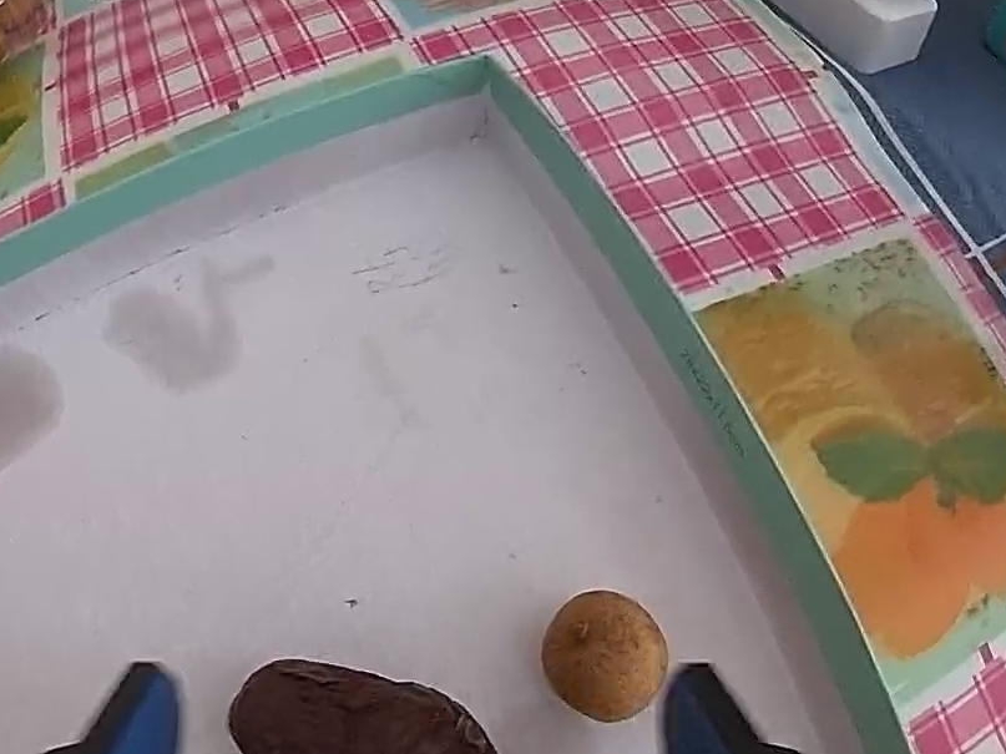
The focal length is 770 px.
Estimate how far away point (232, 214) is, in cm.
20.5
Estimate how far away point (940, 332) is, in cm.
18.2
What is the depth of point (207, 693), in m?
0.16
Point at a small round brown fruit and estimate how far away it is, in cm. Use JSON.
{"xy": [602, 642], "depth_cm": 14.0}
